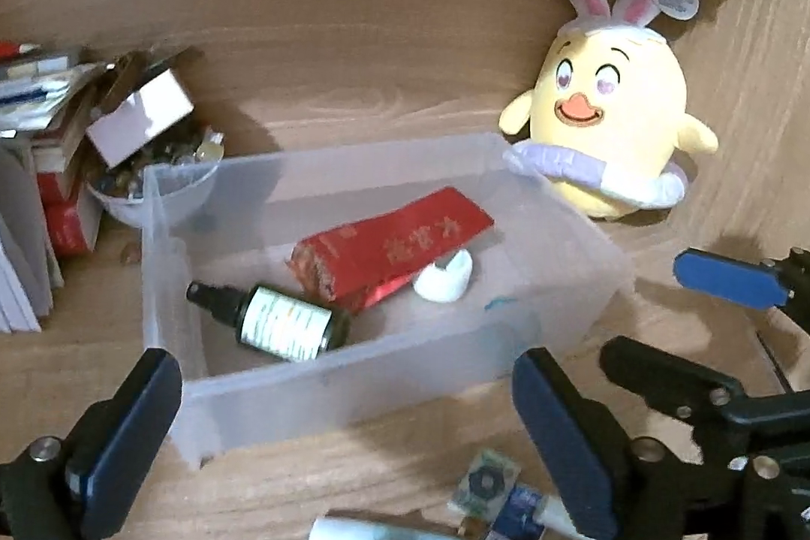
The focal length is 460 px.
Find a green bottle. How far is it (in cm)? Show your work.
Position in the image: (291, 328)
Edges: (255, 349), (275, 288)
Span in pixels = sqrt((275 - 255)^2 + (349 - 288)^2) = 64 px
Physical span: about 3.3 cm
Distance = focal length * physical span / span in pixels = 460 * 3.3 / 64 = 23.7 cm
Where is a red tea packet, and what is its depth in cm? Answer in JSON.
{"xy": [353, 263], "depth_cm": 28.0}
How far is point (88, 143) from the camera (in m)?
0.29
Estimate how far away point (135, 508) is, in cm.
17.9
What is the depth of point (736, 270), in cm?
14.8
